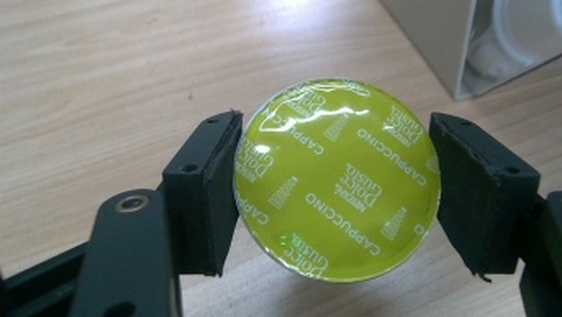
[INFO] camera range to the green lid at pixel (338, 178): 80mm.
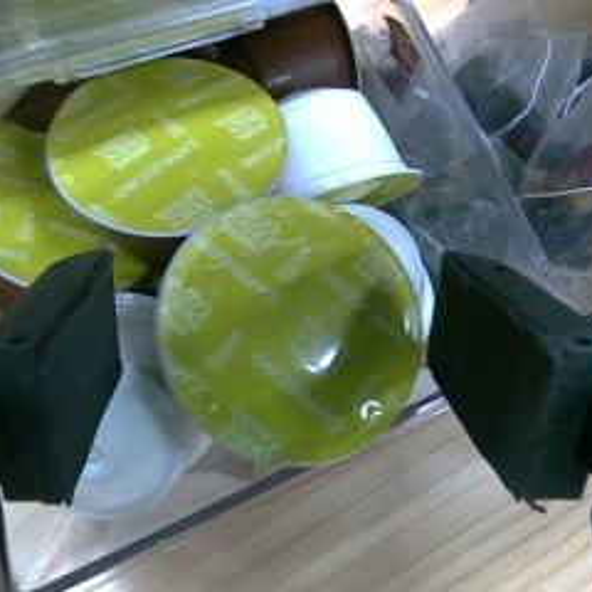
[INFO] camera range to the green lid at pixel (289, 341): 102mm.
